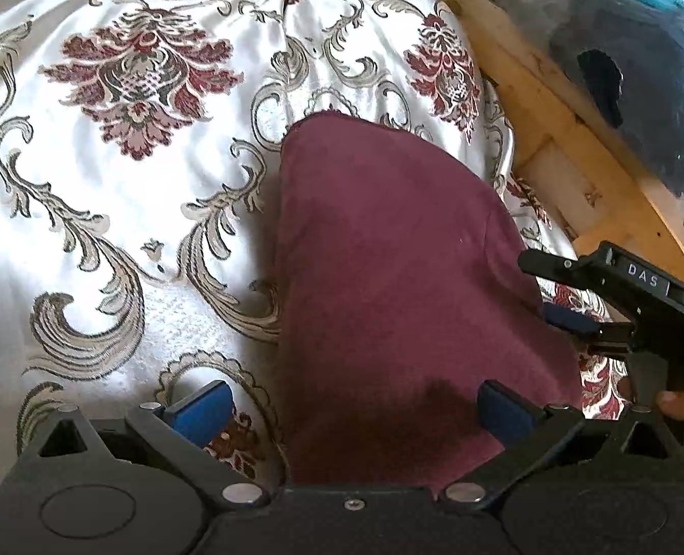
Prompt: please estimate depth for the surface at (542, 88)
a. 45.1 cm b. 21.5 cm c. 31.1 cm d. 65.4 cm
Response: a.

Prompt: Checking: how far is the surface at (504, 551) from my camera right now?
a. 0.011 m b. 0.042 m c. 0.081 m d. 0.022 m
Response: b.

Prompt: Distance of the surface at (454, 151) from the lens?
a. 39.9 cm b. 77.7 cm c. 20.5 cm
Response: a.

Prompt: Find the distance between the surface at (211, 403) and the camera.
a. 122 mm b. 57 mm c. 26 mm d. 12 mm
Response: a.

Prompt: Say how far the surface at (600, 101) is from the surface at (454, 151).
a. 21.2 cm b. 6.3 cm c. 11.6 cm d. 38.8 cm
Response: a.

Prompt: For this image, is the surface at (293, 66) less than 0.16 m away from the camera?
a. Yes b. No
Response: b.

